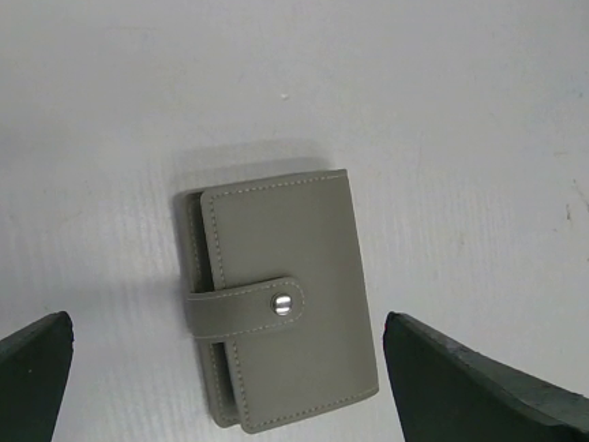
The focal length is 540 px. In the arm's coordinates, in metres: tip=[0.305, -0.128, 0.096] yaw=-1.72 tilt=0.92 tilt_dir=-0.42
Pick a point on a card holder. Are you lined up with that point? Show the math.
Card holder: pixel (278, 322)
Where the gripper would land, going straight down: (156, 302)
Error right in the image: about 0.046 m
Error up in the image: about -0.008 m
Image right, in the arm's axes = (cos(yaw), sin(yaw)) = (cos(-1.72), sin(-1.72)) = (-0.149, -0.989)
Image up, in the arm's axes = (-sin(yaw), cos(yaw)) = (0.989, -0.149)
Move = error right * image right + error up * image up = 0.046 * (-0.149, -0.989) + (-0.008) * (0.989, -0.149) = (-0.015, -0.044) m
Target = tip + move = (0.305, -0.128) + (-0.015, -0.044) = (0.290, -0.172) m
Distance to move = sqrt((-0.015)^2 + (-0.044)^2) = 0.046 m
Lined up (within 0.02 m)? 0.046 >= 0.02, so no
